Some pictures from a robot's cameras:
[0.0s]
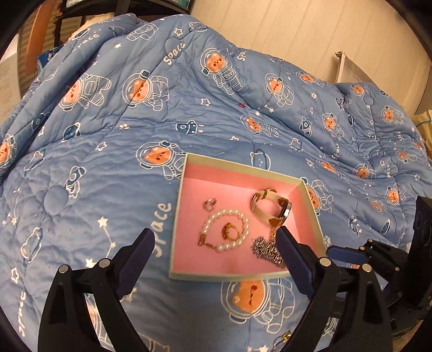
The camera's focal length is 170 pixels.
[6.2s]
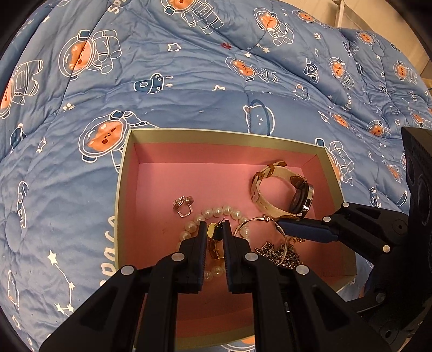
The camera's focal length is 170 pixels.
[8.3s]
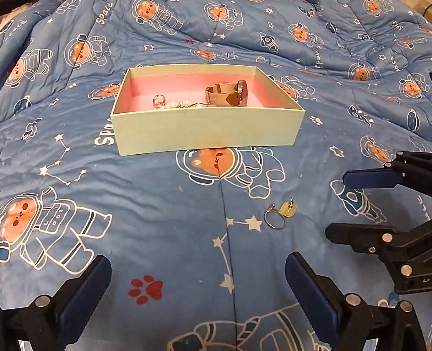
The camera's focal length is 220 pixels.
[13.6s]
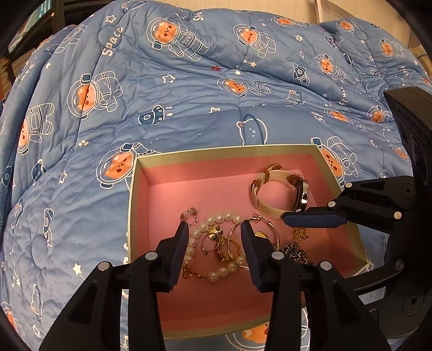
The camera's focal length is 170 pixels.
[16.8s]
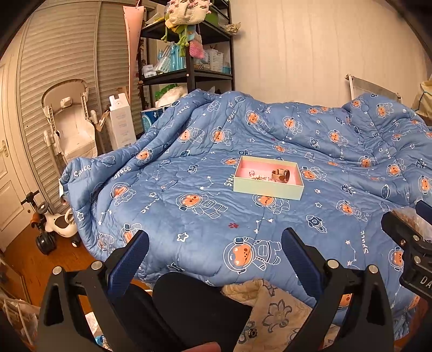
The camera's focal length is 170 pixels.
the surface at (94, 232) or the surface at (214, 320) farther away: the surface at (94, 232)
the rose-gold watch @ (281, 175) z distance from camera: 490 mm
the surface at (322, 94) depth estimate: 1132 mm
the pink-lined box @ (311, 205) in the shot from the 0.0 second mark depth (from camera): 222 mm
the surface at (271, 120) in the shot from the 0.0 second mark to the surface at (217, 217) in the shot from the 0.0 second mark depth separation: 229 mm
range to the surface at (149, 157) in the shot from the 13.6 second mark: 141 mm
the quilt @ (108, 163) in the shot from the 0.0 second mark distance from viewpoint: 215 mm
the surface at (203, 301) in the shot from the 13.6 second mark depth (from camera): 117 mm
